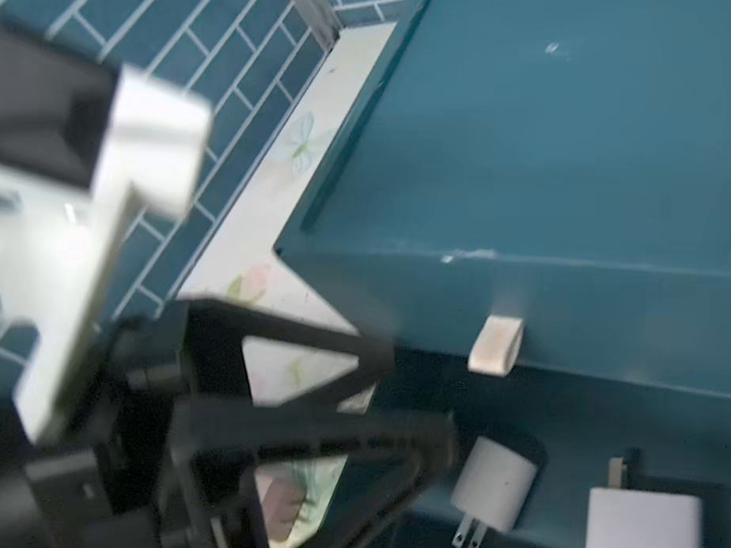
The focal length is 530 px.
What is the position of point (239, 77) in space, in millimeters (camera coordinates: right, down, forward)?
(-152, -238, 790)

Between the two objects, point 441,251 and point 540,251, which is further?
point 441,251

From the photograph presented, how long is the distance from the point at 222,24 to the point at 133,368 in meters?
0.688

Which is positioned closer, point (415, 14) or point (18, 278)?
point (18, 278)

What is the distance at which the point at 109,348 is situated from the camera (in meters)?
0.171

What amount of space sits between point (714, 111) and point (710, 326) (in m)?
0.064

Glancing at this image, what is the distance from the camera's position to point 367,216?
213 mm

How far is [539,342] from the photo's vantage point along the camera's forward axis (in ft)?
0.661

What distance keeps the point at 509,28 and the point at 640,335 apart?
0.462ft

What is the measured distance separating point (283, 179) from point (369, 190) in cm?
52.4

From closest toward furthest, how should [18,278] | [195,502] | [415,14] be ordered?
[195,502] → [18,278] → [415,14]

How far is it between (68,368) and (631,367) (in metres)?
0.177

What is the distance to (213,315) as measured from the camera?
18.9cm

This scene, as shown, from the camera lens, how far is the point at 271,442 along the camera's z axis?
0.474 ft

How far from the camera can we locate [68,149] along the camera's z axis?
144 mm

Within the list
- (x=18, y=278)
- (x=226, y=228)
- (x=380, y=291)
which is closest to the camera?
(x=18, y=278)

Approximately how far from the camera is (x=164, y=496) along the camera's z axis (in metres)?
0.150

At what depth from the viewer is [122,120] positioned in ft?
0.466

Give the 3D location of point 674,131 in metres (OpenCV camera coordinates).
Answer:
(0.099, -0.043, 0.157)

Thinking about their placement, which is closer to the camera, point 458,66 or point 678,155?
point 678,155

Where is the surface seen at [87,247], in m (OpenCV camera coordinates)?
(-0.065, -0.005, 0.154)

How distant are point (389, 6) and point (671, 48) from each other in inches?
29.19

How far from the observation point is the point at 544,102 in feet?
0.647
